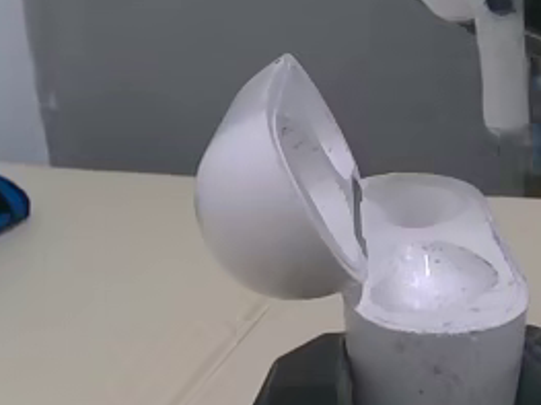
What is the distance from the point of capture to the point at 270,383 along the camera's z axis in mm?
82

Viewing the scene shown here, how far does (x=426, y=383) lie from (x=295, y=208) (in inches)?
0.88

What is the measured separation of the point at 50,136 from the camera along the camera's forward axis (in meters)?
0.896

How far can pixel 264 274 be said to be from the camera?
0.088 metres

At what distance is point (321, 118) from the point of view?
9.8 centimetres

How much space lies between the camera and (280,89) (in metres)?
0.091

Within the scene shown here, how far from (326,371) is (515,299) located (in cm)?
2.1

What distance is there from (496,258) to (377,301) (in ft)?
0.051

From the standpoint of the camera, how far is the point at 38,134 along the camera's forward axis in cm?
89.0

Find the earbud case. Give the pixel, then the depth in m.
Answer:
(424, 327), 0.079 m

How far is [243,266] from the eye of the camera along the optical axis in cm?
8.8

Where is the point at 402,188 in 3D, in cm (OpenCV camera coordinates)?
(1.7, -0.2, 10.2)

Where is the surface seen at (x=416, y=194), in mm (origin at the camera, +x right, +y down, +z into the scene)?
(18, -1, 101)

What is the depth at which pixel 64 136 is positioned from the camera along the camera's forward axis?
89.1 cm
